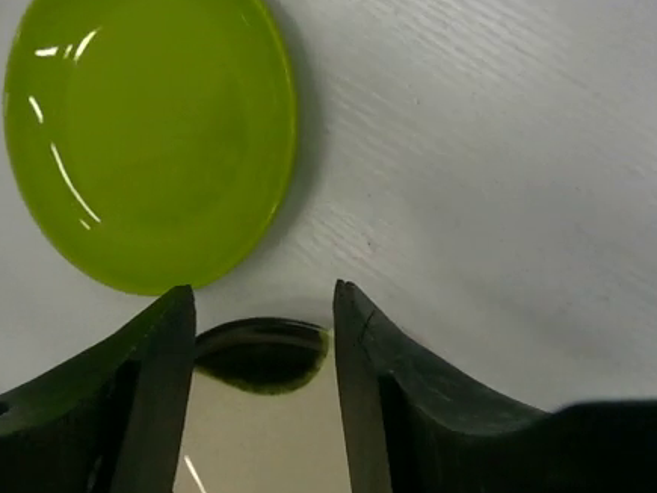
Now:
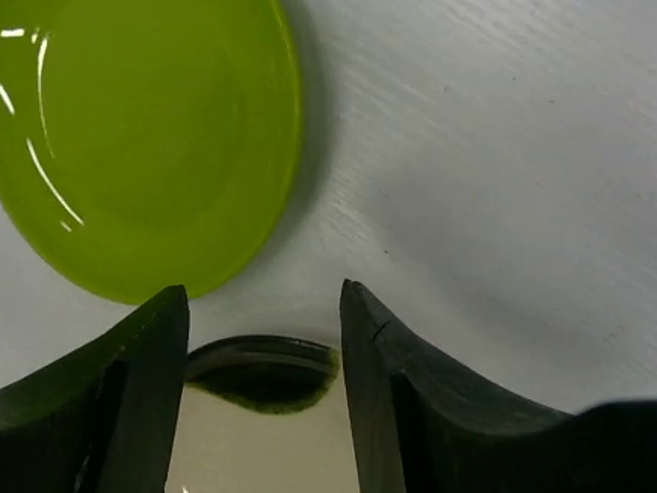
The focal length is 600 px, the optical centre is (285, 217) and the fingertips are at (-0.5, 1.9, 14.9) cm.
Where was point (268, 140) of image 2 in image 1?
[267, 148]
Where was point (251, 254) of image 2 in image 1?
[250, 248]
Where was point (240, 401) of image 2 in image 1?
[239, 384]
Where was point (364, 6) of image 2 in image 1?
[350, 35]
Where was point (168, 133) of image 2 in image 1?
[180, 143]
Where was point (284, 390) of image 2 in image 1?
[280, 371]
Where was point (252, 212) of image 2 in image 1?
[253, 209]
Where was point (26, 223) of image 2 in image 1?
[47, 221]
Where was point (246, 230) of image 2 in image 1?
[247, 224]
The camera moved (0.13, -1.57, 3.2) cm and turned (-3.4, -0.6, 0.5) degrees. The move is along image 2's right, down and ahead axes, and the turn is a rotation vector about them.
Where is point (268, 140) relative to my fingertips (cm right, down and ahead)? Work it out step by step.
Same point in image 1: (267, 148)
Lens distortion: small
With the camera's turn undone = (267, 148) rotated by (3.4, 0.6, -0.5) degrees = (272, 112)
Shift in y = 112 − 140 = -28 px
Pixels from centre = 112 − 217 = -105 px
Depth = (focal length × move down − pixels from centre × move ahead) / shift = (600 × (-1.57) − (-105) × 3.2) / (-28) = (-942 − (-336)) / (-28) = -606 / (-28) = 21.6 cm
Right of the camera = (x − centre x) × depth / focal length = (268 − 285) × 21.6 / 600 = -0.6 cm
Down from the camera = (y − centre y) × depth / focal length = (140 − 217) × 21.6 / 600 = -2.8 cm
Offset = (right, down, depth) − fingertips = (-0.6, -2.8, 21.6) − (-0.5, 1.9, 14.9) = (-0.1, -4.7, 6.7) cm
Between the fingers? no
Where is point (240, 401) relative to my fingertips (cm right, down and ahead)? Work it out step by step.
Same point in image 1: (239, 384)
Lens distortion: small
With the camera's turn undone = (239, 384) rotated by (3.4, 0.6, -0.5) degrees = (247, 346)
Shift in y = 346 − 401 = -55 px
Pixels from centre = 346 − 217 = 129 px
Depth = (focal length × move down − pixels from centre × move ahead) / shift = (600 × (-1.57) − 129 × 3.2) / (-55) = (-942 − 412.8) / (-55) = -1354.8 / (-55) = 24.6 cm
Right of the camera = (x − centre x) × depth / focal length = (240 − 285) × 24.6 / 600 = -1.8 cm
Down from the camera = (y − centre y) × depth / focal length = (401 − 217) × 24.6 / 600 = 7.5 cm
Offset = (right, down, depth) − fingertips = (-1.8, 7.5, 24.6) − (-0.5, 1.9, 14.9) = (-1.3, 5.6, 9.7) cm
Between the fingers? no
